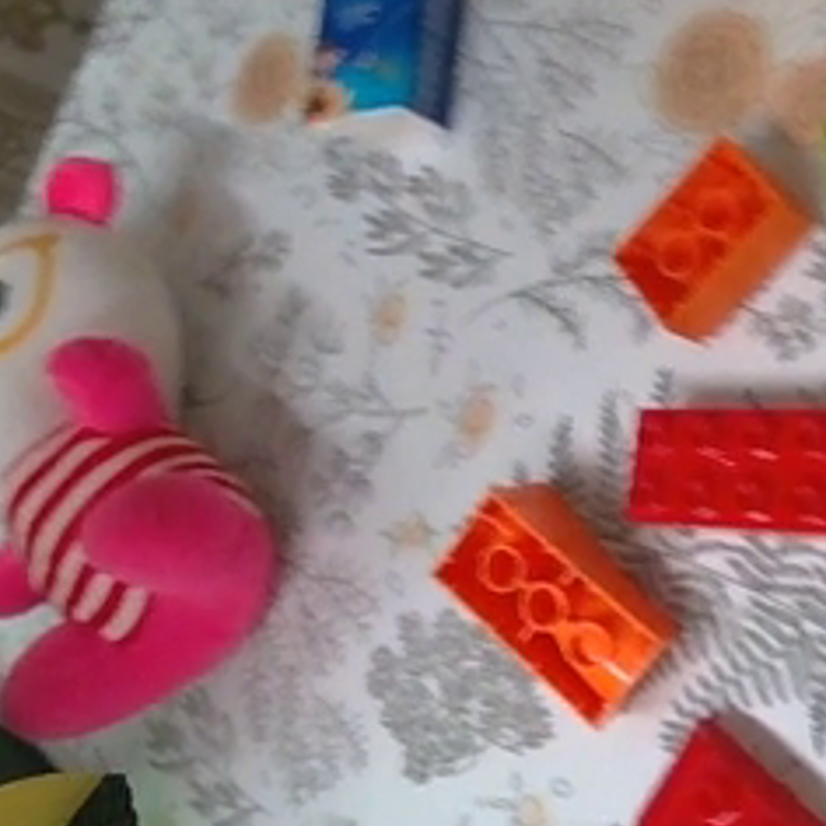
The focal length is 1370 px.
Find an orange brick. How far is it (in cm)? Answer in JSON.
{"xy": [726, 225], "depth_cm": 37.1}
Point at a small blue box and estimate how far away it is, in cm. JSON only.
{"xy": [386, 57], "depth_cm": 46.6}
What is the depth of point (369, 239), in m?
0.491
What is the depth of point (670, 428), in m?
0.368
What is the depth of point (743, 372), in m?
0.381
